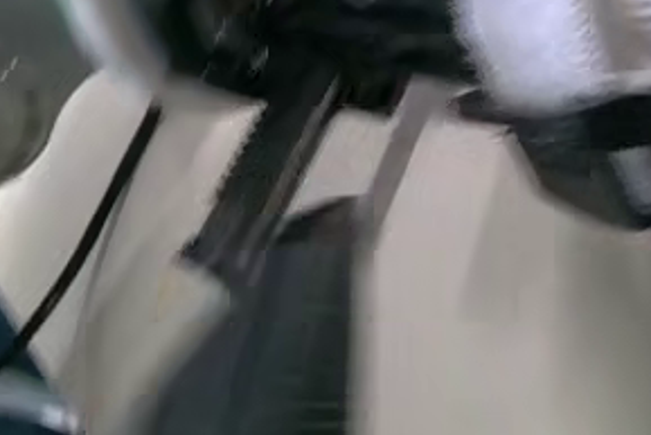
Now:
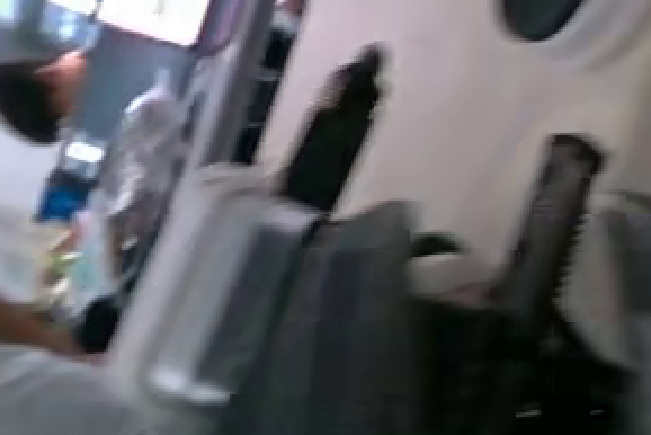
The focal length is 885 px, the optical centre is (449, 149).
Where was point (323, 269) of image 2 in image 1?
on the gripper
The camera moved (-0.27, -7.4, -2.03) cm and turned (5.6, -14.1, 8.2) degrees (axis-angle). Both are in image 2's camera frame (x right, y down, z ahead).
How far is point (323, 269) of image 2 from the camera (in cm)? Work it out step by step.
In image 1: it moves with the camera, so can't triangulate
Depth ≈ 8.3 cm
